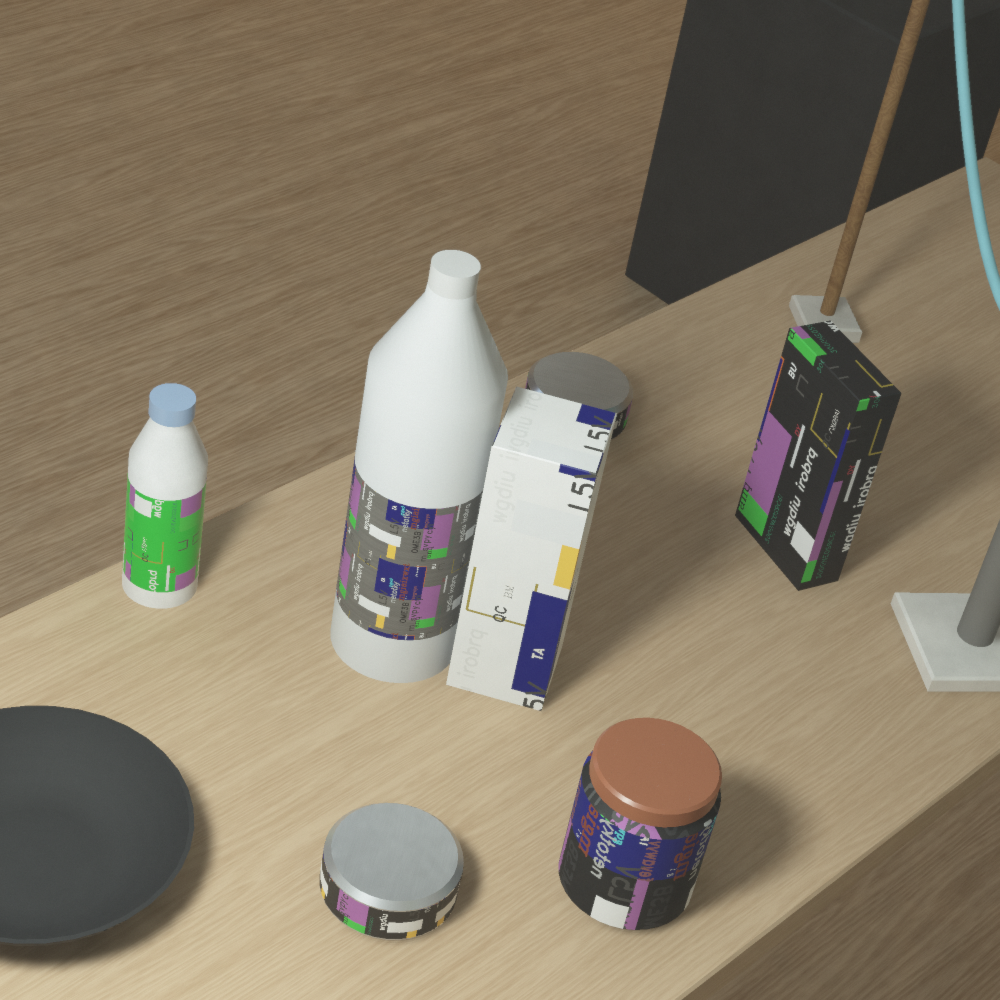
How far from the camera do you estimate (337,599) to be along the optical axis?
1449 mm

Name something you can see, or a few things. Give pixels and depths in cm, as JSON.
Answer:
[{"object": "can", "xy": [391, 871], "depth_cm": 127.8}]

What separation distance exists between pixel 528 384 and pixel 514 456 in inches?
14.42

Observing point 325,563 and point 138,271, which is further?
point 138,271

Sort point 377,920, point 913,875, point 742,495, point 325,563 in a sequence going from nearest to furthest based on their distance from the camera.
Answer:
point 377,920 → point 325,563 → point 742,495 → point 913,875

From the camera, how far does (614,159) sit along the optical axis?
347.8 centimetres

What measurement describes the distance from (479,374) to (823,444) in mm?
326

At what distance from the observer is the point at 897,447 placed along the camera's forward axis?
1.751 m

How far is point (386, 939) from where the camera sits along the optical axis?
1.278 metres

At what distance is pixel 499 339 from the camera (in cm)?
303.7

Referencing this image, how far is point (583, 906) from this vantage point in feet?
4.307

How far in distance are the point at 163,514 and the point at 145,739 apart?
0.168m

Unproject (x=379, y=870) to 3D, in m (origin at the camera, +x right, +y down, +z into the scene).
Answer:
(-0.072, 0.221, 1.278)

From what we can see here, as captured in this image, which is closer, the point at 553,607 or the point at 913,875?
the point at 553,607

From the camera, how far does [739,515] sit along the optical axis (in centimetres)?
164.2

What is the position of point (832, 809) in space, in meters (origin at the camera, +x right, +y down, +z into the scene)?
(0.221, 0.205, 1.423)

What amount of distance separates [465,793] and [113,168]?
2046 millimetres

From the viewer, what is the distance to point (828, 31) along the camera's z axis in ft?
9.109
